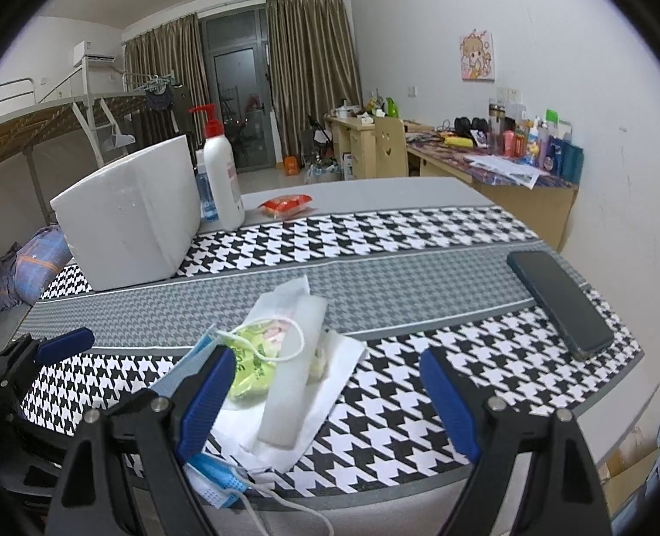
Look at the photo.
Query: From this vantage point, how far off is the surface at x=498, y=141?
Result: That's 872 mm.
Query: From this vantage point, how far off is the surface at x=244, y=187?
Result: That's 3082 mm.
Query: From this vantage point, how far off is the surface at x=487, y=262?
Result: That's 280 mm.
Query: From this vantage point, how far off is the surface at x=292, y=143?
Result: That's 3409 mm.
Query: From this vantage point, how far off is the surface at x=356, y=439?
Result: That's 141 mm.
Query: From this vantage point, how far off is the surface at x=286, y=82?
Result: That's 2932 mm.
